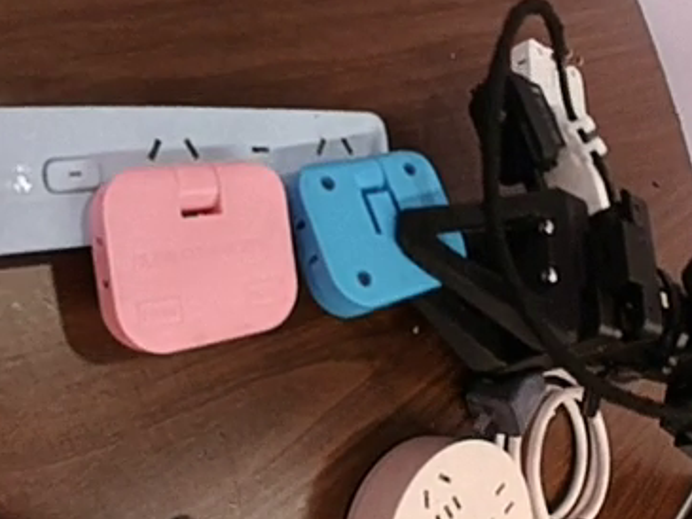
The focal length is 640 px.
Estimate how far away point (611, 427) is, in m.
0.413
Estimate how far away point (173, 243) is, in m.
0.179
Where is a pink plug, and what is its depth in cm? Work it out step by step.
Location: (188, 258)
Endpoints: (181, 166), (205, 346)
Apparent size = √((205 − 181)² + (346 − 166)²) = 182 px
Physical size ≈ 5.4 cm
Distance from the camera = focal length × physical size ÷ apparent size = 640 × 5.4 ÷ 182 = 19.0 cm
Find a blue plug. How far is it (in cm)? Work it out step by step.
Location: (363, 233)
Endpoints: (362, 160), (382, 309)
Apparent size = √((382 − 362)² + (309 − 160)²) = 150 px
Physical size ≈ 5.6 cm
Distance from the camera = focal length × physical size ÷ apparent size = 640 × 5.6 ÷ 150 = 23.9 cm
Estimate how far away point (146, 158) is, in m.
0.193
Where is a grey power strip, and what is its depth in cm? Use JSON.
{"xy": [36, 158], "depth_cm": 16.8}
